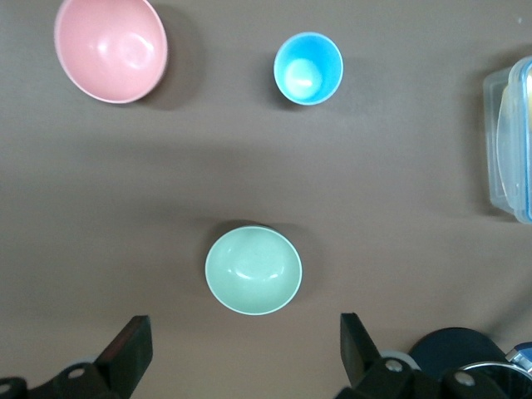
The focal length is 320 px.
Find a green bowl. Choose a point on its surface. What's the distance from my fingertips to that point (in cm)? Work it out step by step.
Where the fingertips would meet: at (246, 317), depth: about 16.4 cm
Green bowl: at (254, 270), depth: about 50.0 cm
Forward = object depth - fingertip depth = 50.0 - 16.4 = 33.6 cm
Right of the fingertips: about -1.0 cm
Down from the fingertips: about 4.9 cm
Total distance = sqrt(forward^2 + right^2 + down^2) = sqrt(33.6^2 + (-1.0)^2 + 4.9^2) = 34.0 cm
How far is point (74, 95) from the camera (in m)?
0.454
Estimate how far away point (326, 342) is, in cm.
53.3
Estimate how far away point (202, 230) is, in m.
0.495
